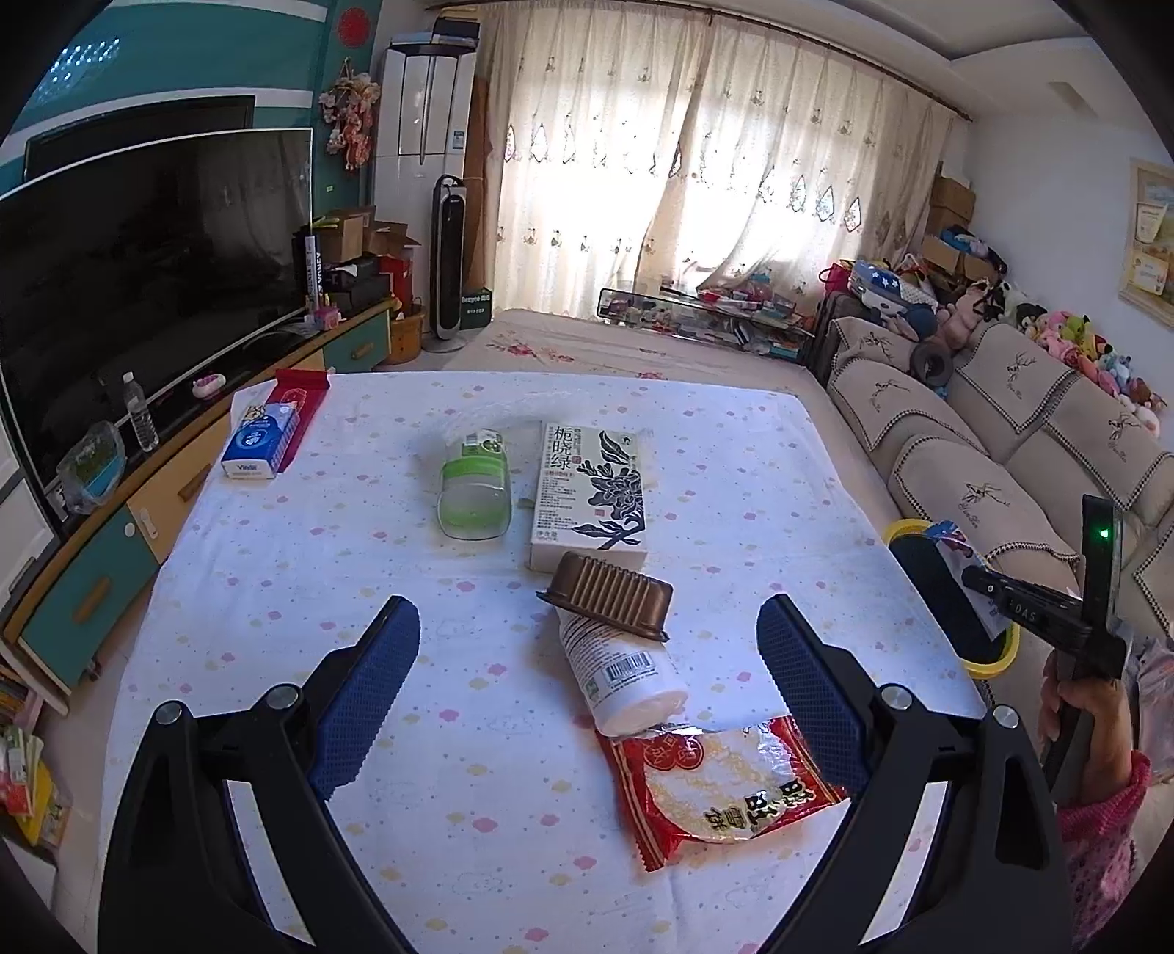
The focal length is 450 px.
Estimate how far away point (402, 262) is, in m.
1.916
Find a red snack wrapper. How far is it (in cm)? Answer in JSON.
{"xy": [723, 786], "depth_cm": 17.3}
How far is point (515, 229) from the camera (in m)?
2.471
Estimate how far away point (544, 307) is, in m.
2.740
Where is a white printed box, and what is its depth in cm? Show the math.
Location: (591, 496)
Endpoints: (535, 496), (643, 505)
Span in the image = √((643 - 535)² + (505 - 496)²) = 108 px
Real span ≈ 7.1 cm
Distance from the camera = focal length × real span / span in the image = 450 × 7.1 / 108 = 29.6 cm
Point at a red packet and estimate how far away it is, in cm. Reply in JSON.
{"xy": [301, 401], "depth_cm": 38.2}
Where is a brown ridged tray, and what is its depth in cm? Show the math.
Location: (607, 596)
Endpoints: (553, 574), (666, 615)
Span in the image = √((666 - 553)² + (615 - 574)²) = 120 px
Real span ≈ 5.8 cm
Distance from the camera = focal length × real span / span in the image = 450 × 5.8 / 120 = 21.8 cm
